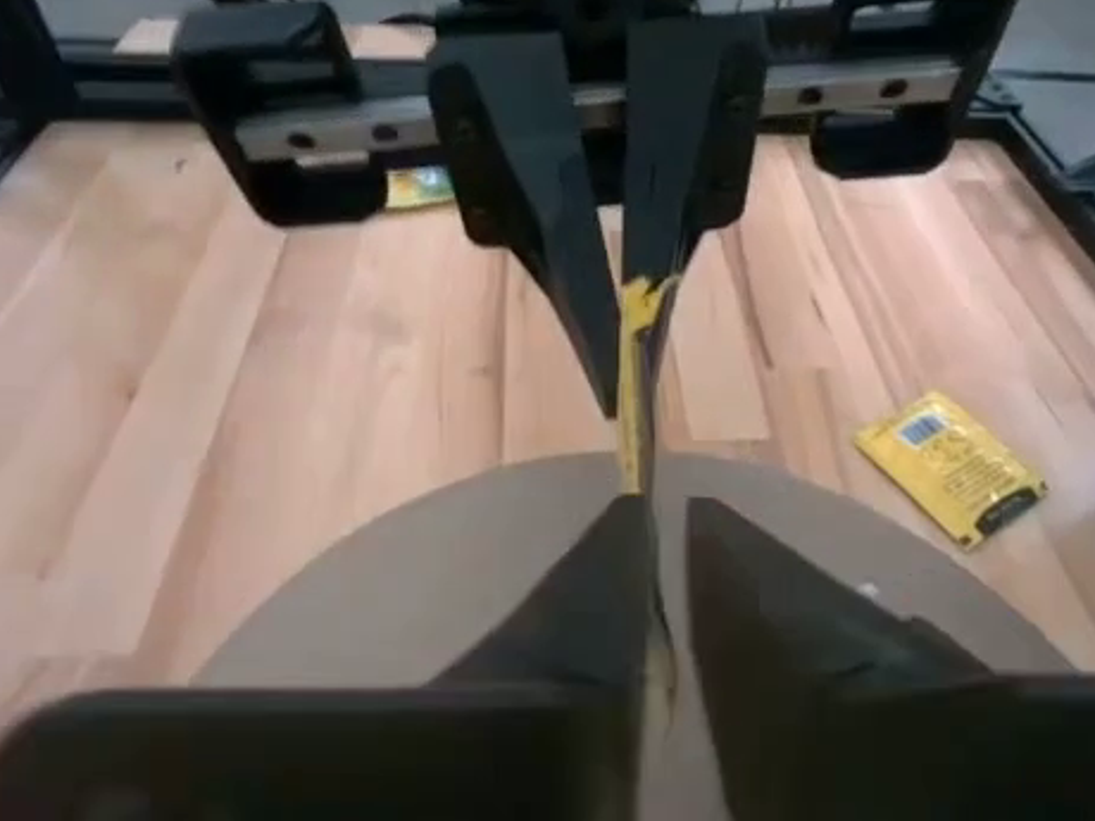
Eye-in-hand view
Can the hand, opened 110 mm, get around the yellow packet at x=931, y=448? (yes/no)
yes
